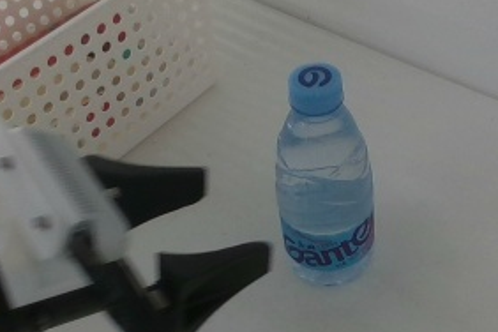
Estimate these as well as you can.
breadth of the bottle - 61 mm
